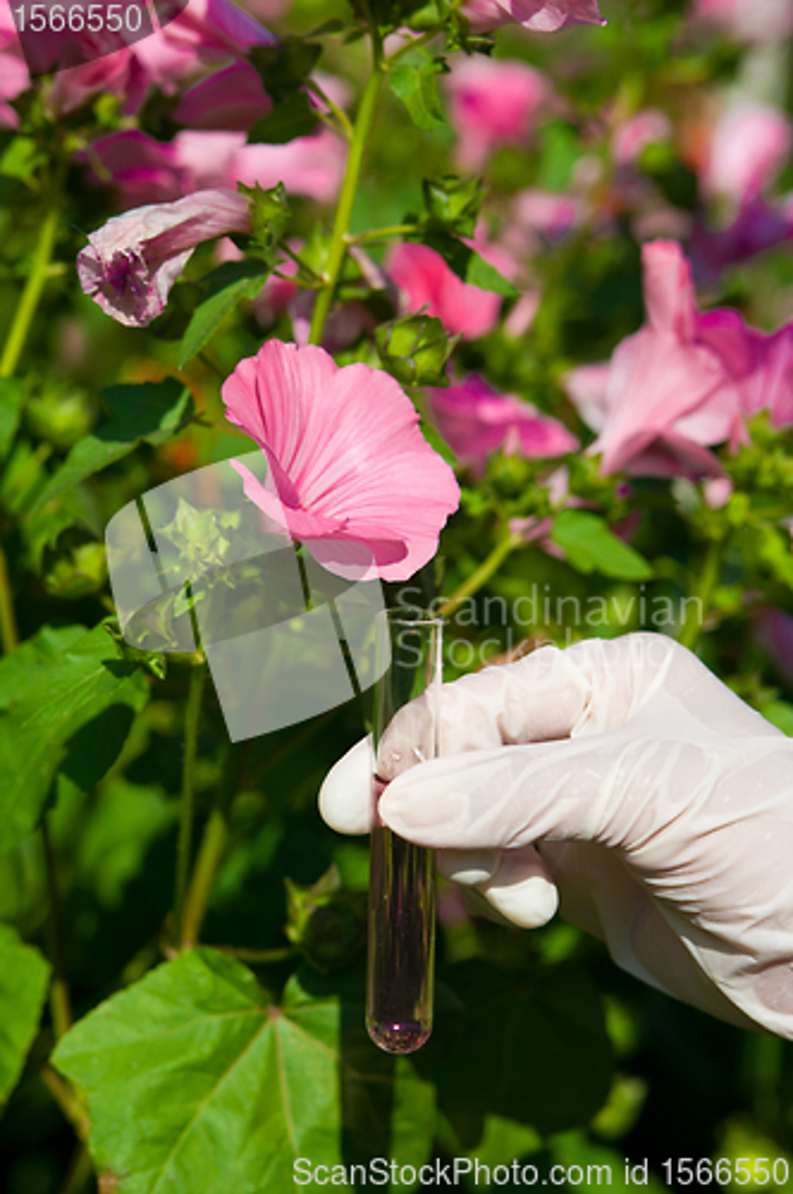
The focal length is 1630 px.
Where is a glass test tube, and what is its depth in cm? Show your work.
Pixel: (400, 856)
Edge pixels: (395, 1051), (409, 617)
Apparent size = sqrt((409 - 395)**2 + (1051 - 617)**2) = 434 px
Actual size ~ 10.3 cm
Distance from the camera = focal length * actual size / apparent size = 1630 * 10.3 / 434 = 38.7 cm
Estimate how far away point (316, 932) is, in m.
0.452
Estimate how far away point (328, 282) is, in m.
0.425
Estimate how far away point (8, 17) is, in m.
0.441
